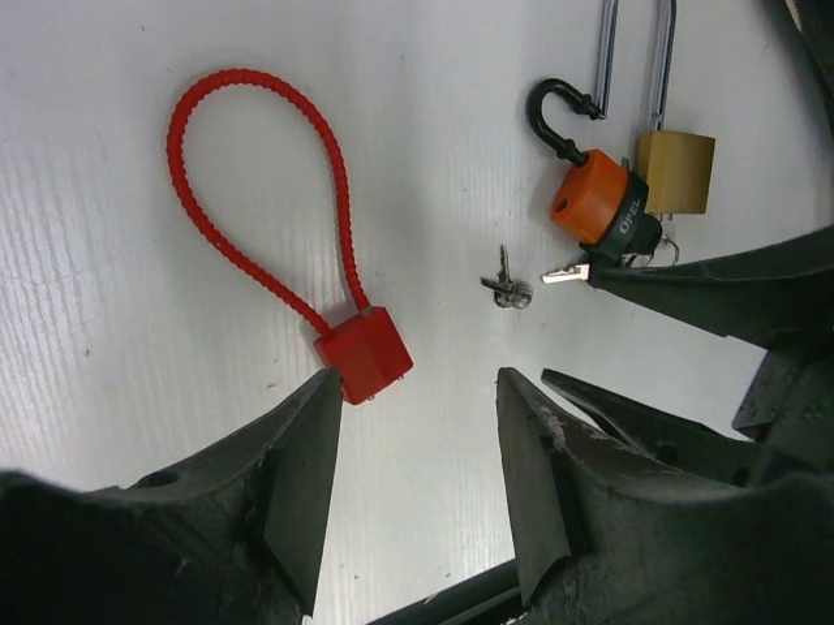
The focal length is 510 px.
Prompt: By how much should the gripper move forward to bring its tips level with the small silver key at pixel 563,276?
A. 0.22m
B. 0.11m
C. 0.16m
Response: B

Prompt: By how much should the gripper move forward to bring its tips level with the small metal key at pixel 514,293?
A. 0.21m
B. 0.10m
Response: B

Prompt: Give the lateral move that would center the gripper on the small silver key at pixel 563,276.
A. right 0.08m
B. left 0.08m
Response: A

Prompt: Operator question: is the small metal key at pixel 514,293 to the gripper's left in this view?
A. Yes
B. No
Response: B

